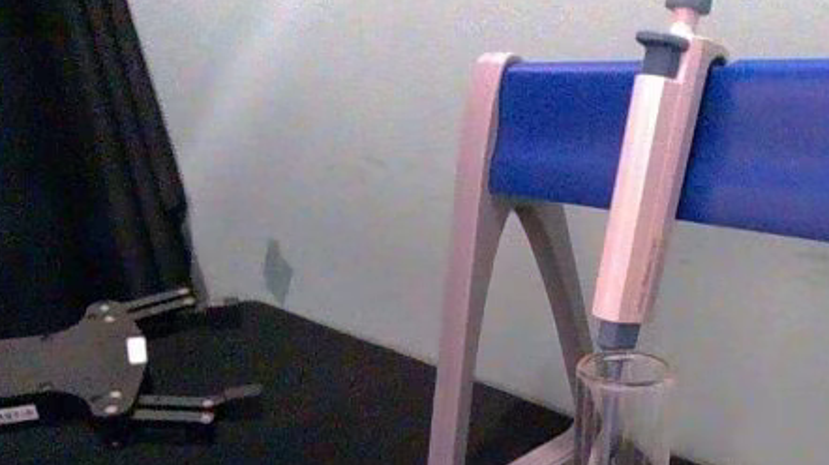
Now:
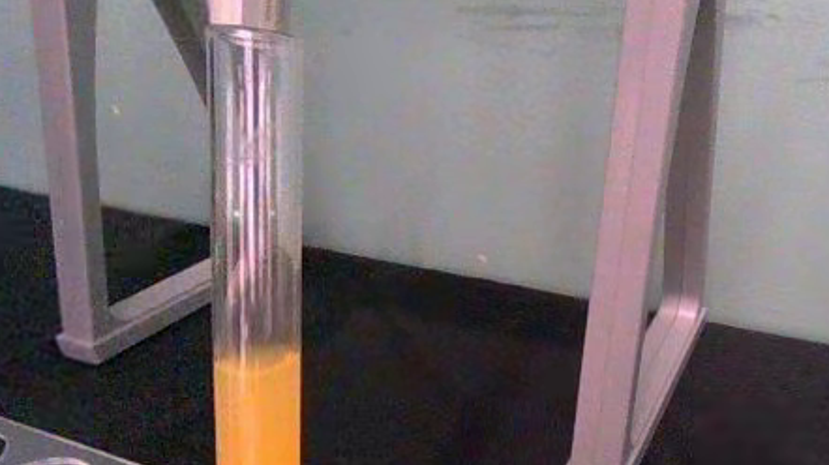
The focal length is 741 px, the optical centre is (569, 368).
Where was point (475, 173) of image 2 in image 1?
[793, 398]
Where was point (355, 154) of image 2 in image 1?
[678, 365]
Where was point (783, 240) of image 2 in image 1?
out of view
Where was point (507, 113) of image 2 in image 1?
out of view
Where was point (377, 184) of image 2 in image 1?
[695, 394]
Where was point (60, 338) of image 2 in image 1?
out of view
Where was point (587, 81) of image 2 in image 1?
out of view
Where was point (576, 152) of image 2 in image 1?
out of view
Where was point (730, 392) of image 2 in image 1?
out of view
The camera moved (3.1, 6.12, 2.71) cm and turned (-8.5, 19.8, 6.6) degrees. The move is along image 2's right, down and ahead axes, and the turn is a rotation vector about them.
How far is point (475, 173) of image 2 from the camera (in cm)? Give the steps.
Match in image 1: (793, 398)
Lens distortion: small
Without the rotation = (793, 398) rotated by (8.5, -19.8, -6.6) degrees = (527, 277)
Disparity in y = 277 - 173 = 104 px
Pixels from centre = 277 - 368 = -91 px
Depth = (focal length * move down - pixels from centre * move ahead) / disparity = (741 * 6.12 - (-91) * 2.71) / 104 = (4534.92 - (-246.61)) / 104 = 4781.53 / 104 = 46.0 cm
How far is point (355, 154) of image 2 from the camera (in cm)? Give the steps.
Match in image 1: (678, 365)
Lens distortion: small
Without the rotation = (678, 365) rotated by (8.5, -19.8, -6.6) degrees = (411, 255)
Disparity in y = 255 - 154 = 101 px
Pixels from centre = 255 - 368 = -113 px
Depth = (focal length * move down - pixels from centre * move ahead) / disparity = (741 * 6.12 - (-113) * 2.71) / 101 = (4534.92 - (-306.23)) / 101 = 4841.15 / 101 = 47.9 cm
